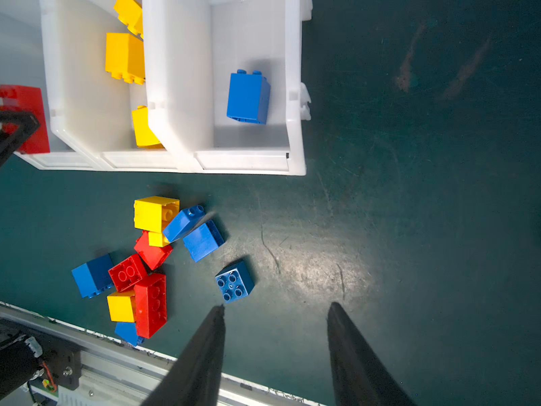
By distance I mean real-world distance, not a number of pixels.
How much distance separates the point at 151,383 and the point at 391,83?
472 millimetres

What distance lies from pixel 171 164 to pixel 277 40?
16.3 centimetres

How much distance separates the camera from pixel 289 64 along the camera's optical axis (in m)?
0.16

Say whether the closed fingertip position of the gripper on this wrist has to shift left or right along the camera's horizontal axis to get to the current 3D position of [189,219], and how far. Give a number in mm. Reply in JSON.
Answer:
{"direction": "left", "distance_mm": 89}

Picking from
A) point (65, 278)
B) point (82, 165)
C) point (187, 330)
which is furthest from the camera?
point (65, 278)

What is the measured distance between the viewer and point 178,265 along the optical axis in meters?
0.30

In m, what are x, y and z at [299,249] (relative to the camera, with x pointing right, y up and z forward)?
(0.032, -0.047, 0.255)

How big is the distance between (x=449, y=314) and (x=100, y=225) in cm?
43.6

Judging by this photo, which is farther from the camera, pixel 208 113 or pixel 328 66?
pixel 208 113

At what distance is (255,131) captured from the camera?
247mm

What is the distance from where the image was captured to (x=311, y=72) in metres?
0.23

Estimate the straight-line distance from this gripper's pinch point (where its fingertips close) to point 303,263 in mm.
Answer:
165

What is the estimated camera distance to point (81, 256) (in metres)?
0.35

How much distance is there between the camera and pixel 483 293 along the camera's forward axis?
21.4 centimetres

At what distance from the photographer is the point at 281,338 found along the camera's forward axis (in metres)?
0.28

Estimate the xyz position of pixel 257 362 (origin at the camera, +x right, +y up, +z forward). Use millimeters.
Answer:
(-16, -183, 291)

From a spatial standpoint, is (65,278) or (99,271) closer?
(99,271)

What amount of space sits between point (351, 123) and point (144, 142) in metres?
0.22

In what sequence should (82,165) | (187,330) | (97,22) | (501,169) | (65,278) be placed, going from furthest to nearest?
(65,278) > (187,330) > (82,165) > (97,22) > (501,169)

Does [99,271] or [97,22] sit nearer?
[97,22]

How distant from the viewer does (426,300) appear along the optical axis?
0.23 metres

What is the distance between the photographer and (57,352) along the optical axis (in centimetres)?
38.0

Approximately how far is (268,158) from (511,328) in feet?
0.86

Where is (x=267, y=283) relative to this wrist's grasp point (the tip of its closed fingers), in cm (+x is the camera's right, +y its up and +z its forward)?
(-0.2, -4.2, 17.5)

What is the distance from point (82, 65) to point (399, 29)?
31.6 cm

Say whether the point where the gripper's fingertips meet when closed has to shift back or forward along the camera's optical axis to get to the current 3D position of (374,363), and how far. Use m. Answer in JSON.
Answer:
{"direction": "back", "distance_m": 0.030}

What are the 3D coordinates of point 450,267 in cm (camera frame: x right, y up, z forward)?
(16.9, -5.7, 21.8)
